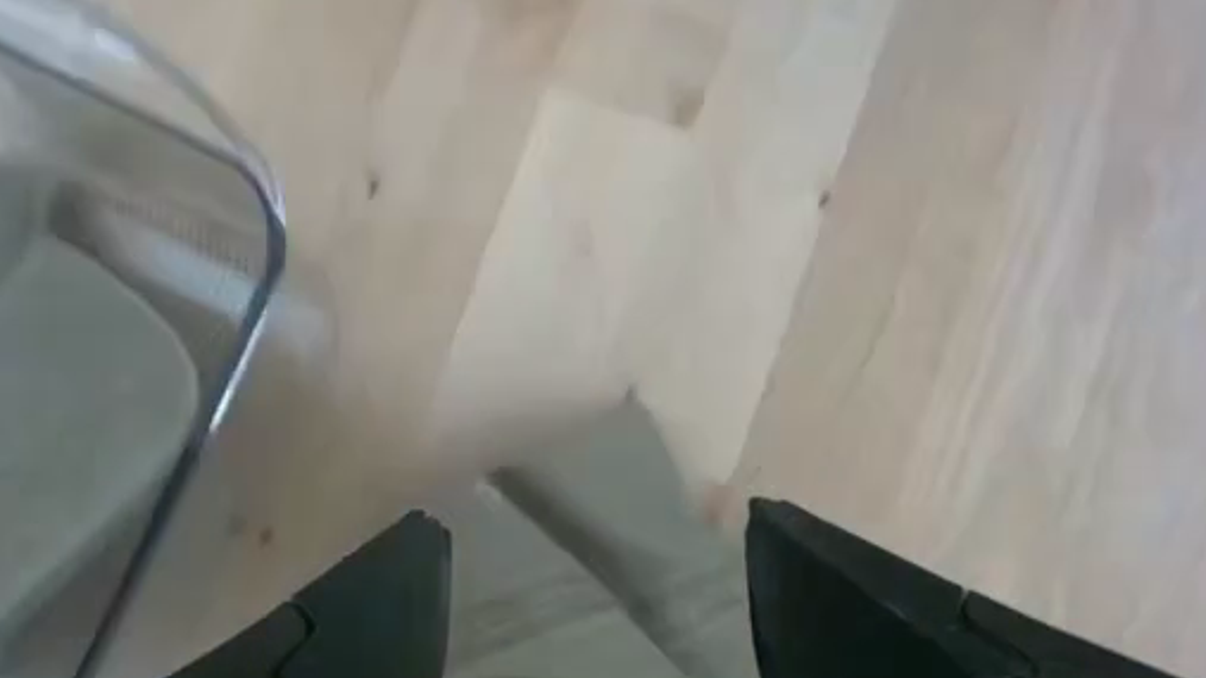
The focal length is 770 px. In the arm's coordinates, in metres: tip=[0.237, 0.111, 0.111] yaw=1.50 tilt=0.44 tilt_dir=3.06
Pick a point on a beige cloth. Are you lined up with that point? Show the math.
Beige cloth: pixel (583, 584)
Spot straight below the gripper: (558, 491)
Error right in the picture ≈ 0.005 m
Error up in the picture ≈ -0.022 m
Picture right, in the arm's axes = (cos(yaw), sin(yaw)) = (cos(1.50), sin(1.50)) = (0.071, 0.997)
Picture up, in the arm's axes = (-sin(yaw), cos(yaw)) = (-0.997, 0.071)
Move = error right · picture right + error up · picture up = 0.005 · (0.071, 0.997) + (-0.022) · (-0.997, 0.071) = (0.022, 0.003) m
New position = tip + move = (0.237, 0.111) + (0.022, 0.003) = (0.259, 0.114) m
Distance to move = √(0.022² + 0.003²) = 0.022 m
Lined up (within 0.02 m)? 0.022 ≥ 0.02, so no
